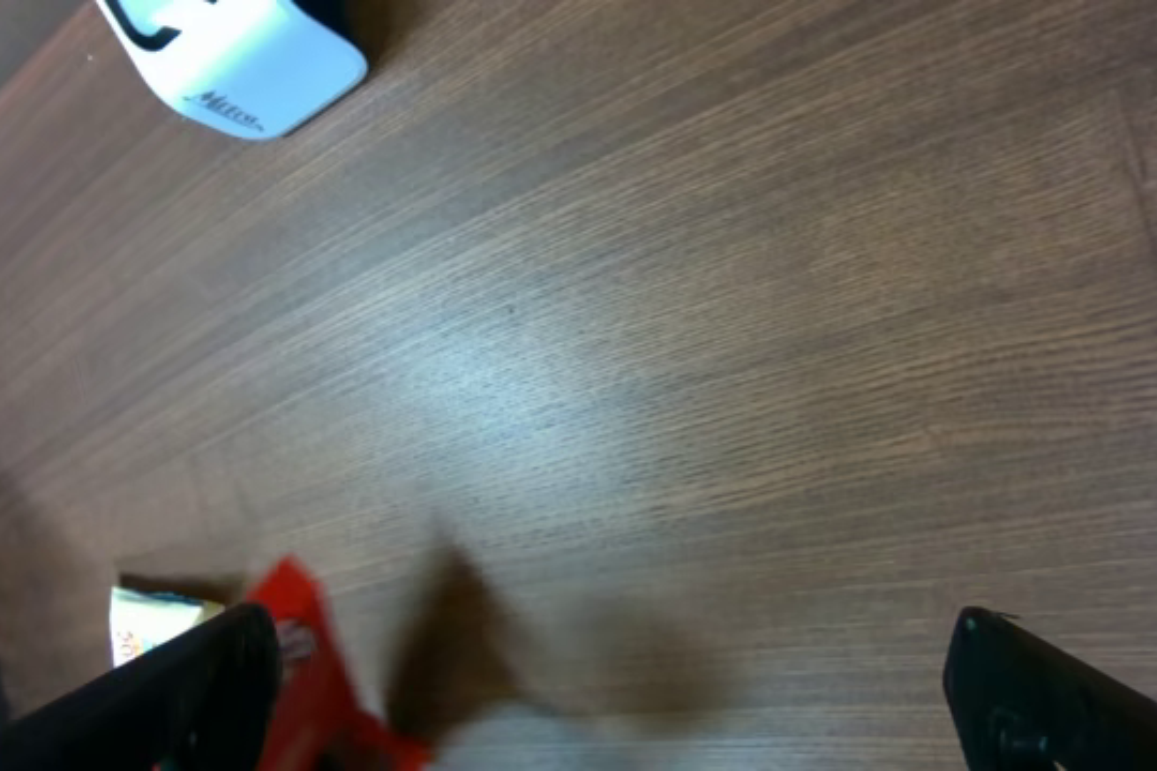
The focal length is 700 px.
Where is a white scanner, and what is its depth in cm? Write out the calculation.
Location: (249, 63)
Edge pixels: (138, 69), (367, 69)
Apparent span = 367 - 138 = 229 px
Real span ≈ 9.8 cm
Depth = focal length × real span / apparent span = 700 × 9.8 / 229 = 30.0 cm
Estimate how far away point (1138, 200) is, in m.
0.212
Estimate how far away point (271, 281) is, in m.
0.373
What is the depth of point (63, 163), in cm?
44.3
